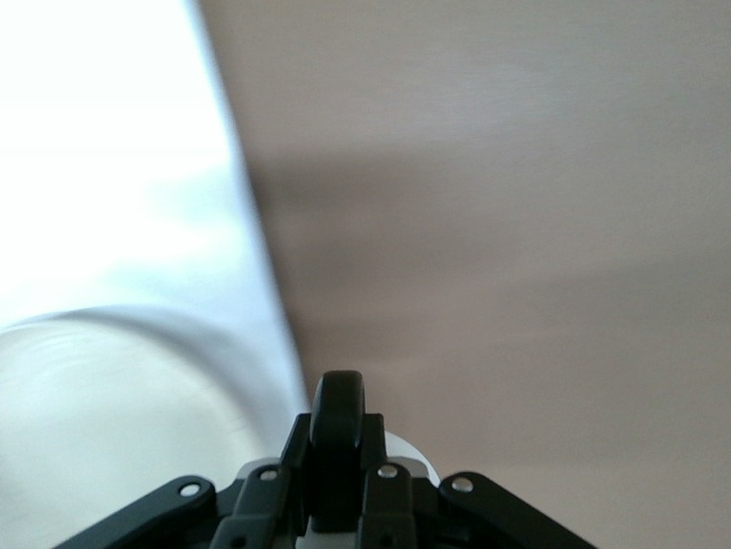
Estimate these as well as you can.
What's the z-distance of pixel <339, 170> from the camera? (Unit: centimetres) 24
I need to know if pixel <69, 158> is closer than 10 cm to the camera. No
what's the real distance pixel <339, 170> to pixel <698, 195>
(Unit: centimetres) 19
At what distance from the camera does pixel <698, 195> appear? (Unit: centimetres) 23
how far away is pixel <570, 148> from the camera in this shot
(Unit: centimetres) 23
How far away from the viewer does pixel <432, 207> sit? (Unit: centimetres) 25
